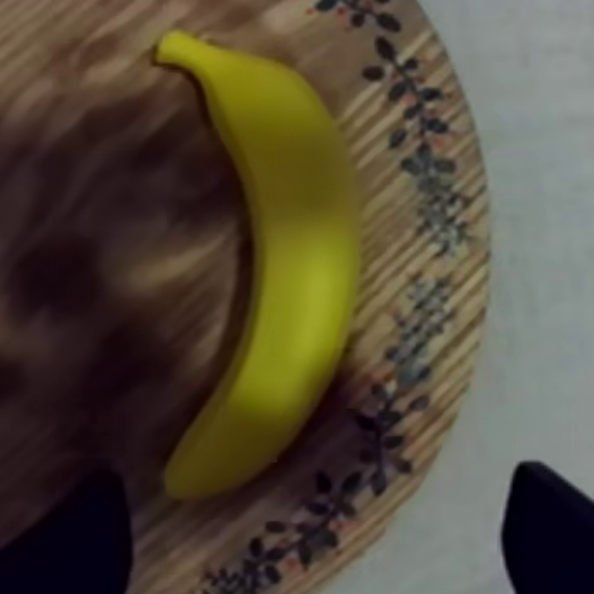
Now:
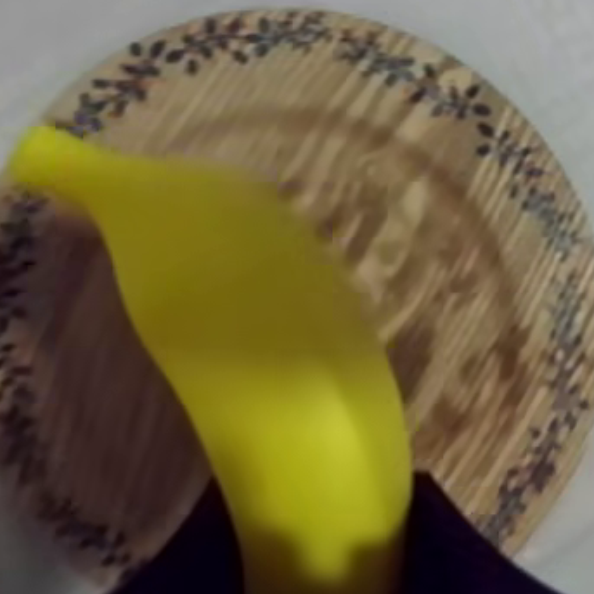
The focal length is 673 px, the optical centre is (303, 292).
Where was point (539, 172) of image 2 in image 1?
[441, 127]
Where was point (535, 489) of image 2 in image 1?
[300, 560]
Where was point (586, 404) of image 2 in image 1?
[408, 467]
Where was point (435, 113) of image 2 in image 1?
[322, 6]
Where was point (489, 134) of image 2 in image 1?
[388, 55]
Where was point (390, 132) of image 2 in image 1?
[253, 13]
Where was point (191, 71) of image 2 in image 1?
out of view
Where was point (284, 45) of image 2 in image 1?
out of view
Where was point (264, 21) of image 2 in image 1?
out of view
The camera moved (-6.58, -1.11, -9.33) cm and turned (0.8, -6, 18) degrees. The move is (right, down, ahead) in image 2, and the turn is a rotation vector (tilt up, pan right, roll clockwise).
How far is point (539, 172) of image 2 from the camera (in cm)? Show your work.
In image 1: (441, 127)
Lens distortion: too large to triangulate
Depth by eye ≈ 31.8 cm
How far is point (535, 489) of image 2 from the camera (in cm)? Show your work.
In image 1: (300, 560)
Lens distortion: too large to triangulate
Depth by eye ≈ 32.8 cm
